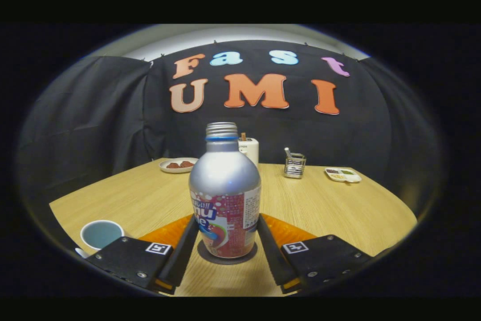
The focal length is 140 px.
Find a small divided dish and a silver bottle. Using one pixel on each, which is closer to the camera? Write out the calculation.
Small divided dish: at (343, 174), depth ~ 43.3 cm
Silver bottle: at (225, 191), depth ~ 10.8 cm
Depths: 10.8 < 43.3
Answer: silver bottle
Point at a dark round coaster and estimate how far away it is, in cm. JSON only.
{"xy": [230, 261], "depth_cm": 16.0}
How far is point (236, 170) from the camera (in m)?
0.113
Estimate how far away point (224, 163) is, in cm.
11.5
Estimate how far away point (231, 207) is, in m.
0.112
